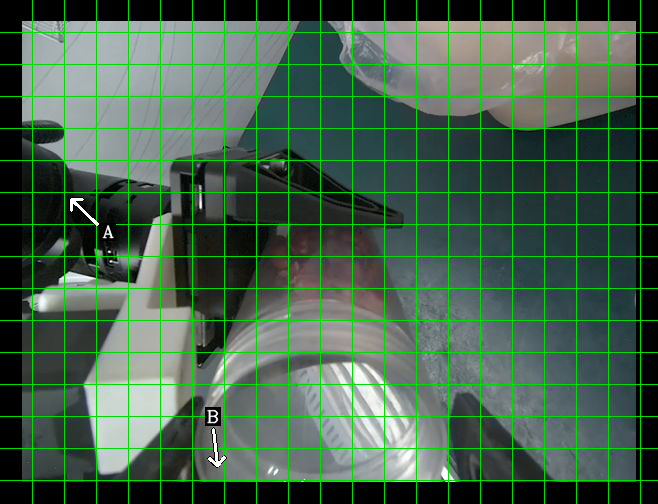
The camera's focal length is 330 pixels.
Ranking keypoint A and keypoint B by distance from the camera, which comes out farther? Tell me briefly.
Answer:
Looks like keypoint A.
